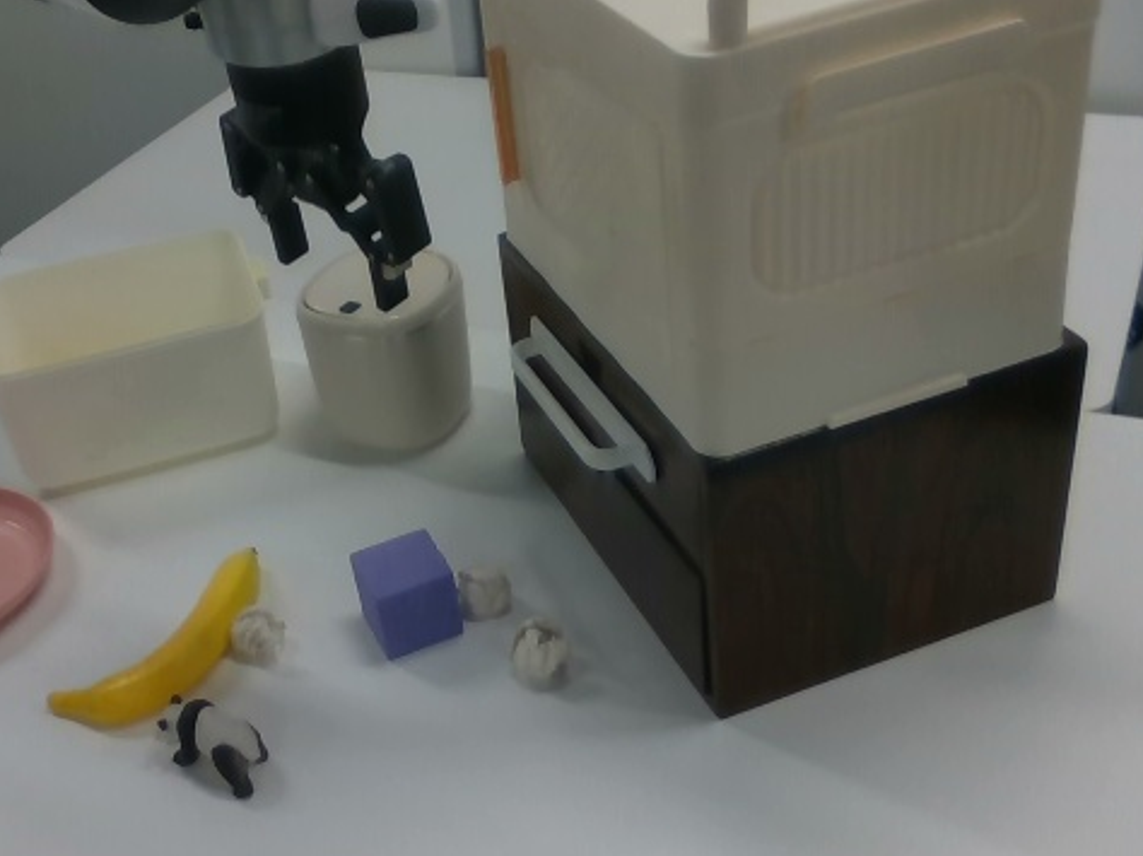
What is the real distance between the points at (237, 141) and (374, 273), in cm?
12.0
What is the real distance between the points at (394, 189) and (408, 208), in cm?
1.7
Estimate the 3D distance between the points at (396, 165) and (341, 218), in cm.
5.1
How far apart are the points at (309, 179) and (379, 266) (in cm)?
6.5
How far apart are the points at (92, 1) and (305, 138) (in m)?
0.165
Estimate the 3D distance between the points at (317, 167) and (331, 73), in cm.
6.6
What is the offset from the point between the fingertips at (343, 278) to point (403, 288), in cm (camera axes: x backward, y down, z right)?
3.9, 0.9, 3.9
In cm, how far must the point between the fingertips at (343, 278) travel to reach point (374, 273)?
5.6
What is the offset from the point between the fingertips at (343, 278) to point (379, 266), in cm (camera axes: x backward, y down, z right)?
5.4, -0.3, 2.5
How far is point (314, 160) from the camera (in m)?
0.839
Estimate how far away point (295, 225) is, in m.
0.928
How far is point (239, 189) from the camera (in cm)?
91.4
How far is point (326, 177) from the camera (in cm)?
83.9
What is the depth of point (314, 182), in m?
0.836
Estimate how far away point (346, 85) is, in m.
0.803
